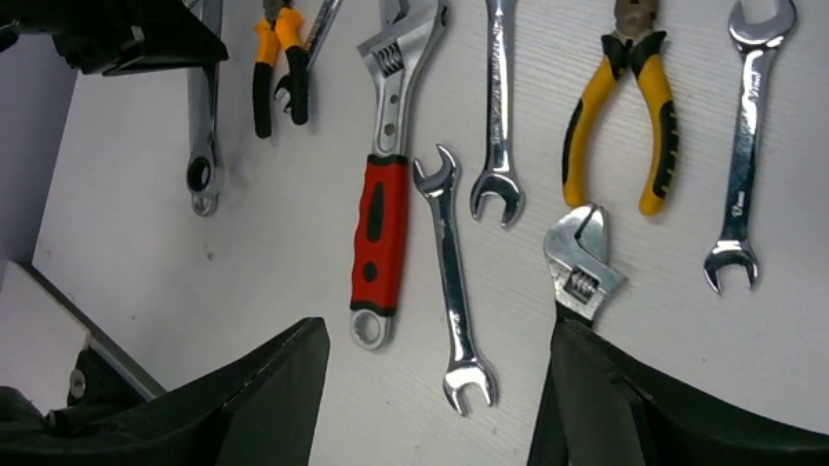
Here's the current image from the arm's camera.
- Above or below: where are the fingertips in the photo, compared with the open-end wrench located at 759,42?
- Below.
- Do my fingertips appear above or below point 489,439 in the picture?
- Above.
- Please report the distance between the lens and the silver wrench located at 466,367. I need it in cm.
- About 34.1 cm.
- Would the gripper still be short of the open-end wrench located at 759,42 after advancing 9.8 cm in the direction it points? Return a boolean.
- True
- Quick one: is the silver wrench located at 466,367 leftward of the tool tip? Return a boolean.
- False
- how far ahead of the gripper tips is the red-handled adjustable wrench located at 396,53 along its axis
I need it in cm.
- About 25.6 cm.
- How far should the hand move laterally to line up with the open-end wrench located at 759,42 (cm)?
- Right by 15.8 cm.
